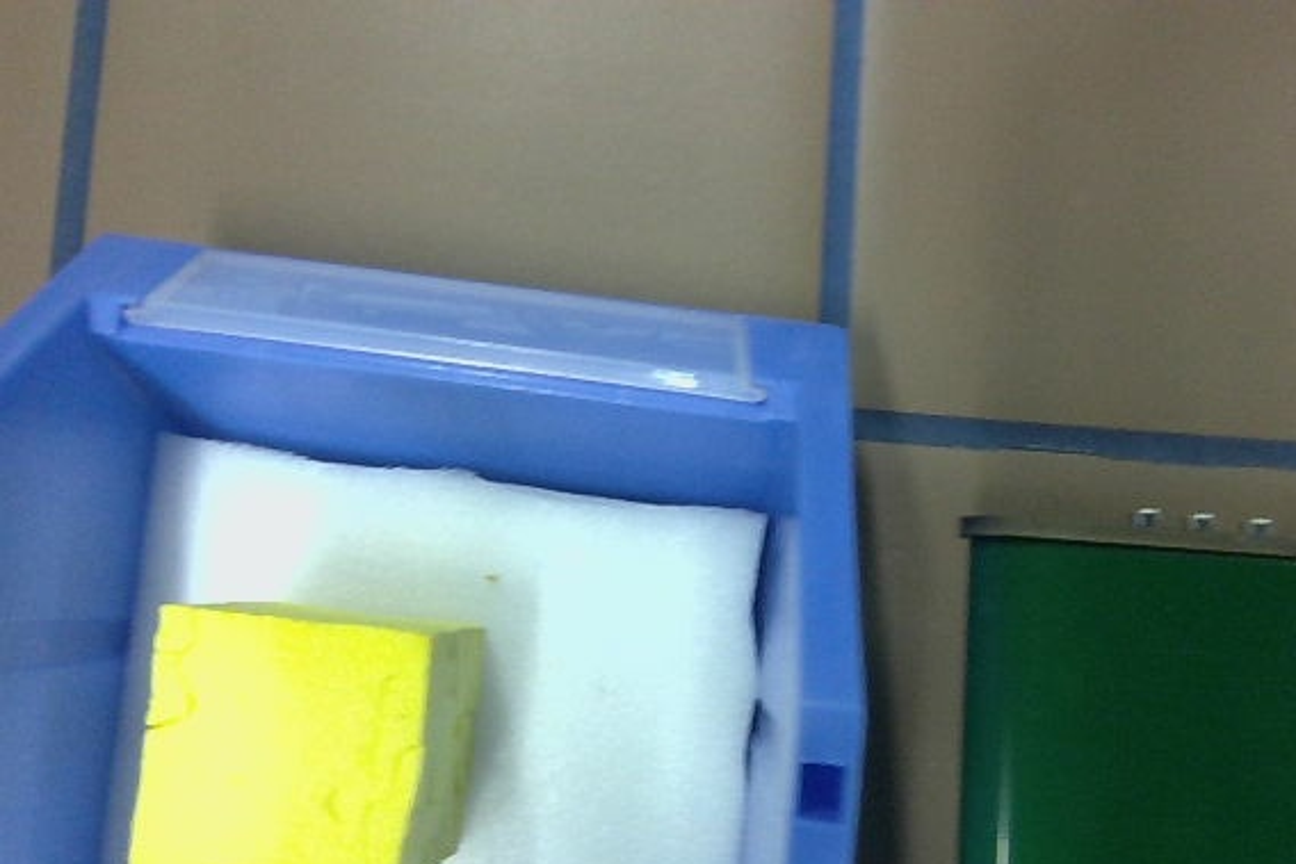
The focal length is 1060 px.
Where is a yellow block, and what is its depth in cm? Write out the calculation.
Location: (306, 746)
Opposite edges: (148, 734), (467, 773)
Size in the image = √((467 − 148)² + (773 − 734)²) = 321 px
Actual size ≈ 7.5 cm
Depth = focal length × actual size / size in the image = 1060 × 7.5 / 321 = 24.8 cm
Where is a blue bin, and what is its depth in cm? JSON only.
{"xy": [544, 388], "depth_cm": 26.2}
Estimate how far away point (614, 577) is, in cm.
29.3
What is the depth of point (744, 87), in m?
0.330
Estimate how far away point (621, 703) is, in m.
0.291
